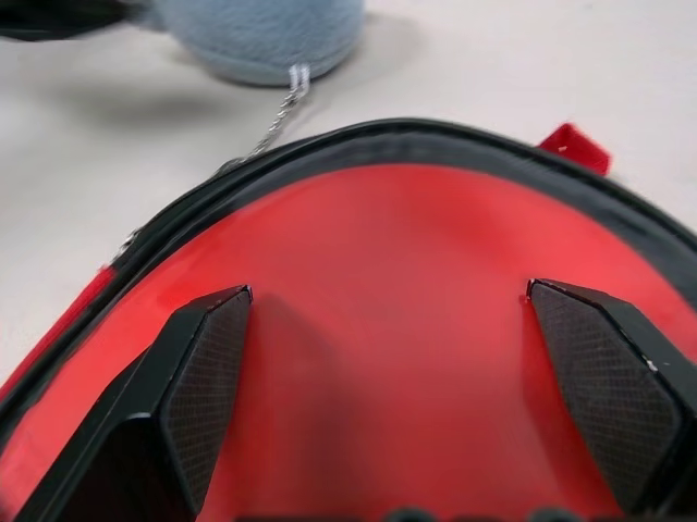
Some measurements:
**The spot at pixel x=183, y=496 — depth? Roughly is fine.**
6 cm from the camera.

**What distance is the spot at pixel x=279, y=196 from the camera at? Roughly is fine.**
I'd say 12 cm.

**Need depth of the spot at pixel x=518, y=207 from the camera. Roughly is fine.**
It's about 12 cm away.

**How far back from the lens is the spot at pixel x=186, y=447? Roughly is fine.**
I'd estimate 7 cm.

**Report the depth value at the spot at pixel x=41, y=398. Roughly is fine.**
Maybe 9 cm.

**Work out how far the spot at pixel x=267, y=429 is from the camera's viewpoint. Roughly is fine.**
The depth is 9 cm.

